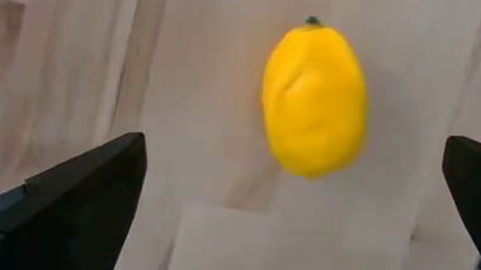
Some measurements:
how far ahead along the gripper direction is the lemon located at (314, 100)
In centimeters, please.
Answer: 5.6 centimeters.
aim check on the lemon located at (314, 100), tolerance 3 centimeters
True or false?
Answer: True.
